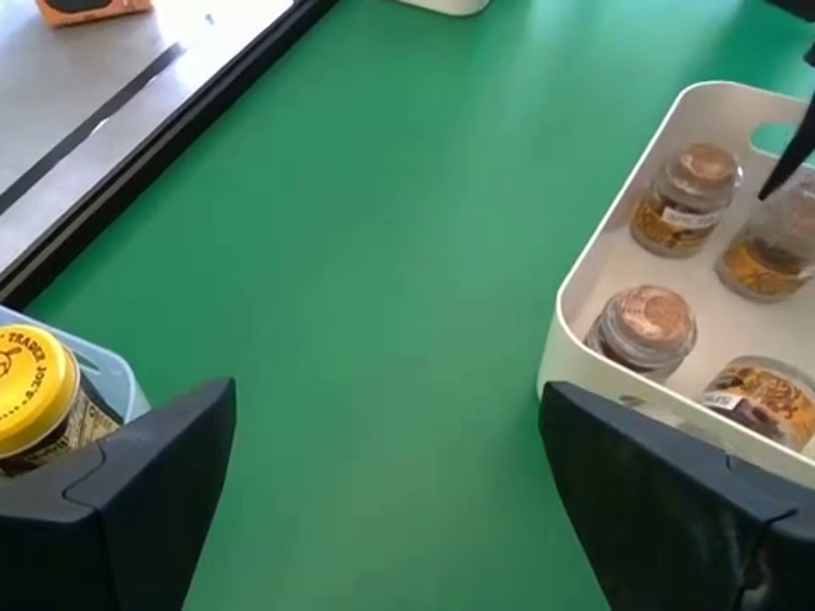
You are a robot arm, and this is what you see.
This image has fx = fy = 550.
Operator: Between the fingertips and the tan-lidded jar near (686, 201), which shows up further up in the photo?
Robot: the tan-lidded jar near (686, 201)
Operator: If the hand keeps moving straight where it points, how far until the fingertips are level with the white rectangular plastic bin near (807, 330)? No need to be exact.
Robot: 17 centimetres
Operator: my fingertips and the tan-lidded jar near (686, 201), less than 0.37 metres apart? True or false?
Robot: true
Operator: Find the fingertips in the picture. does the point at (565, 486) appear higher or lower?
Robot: lower
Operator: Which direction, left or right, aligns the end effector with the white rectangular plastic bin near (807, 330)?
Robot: right
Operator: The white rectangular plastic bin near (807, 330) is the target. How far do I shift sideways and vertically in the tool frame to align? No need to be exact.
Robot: right by 24 centimetres, then down by 5 centimetres
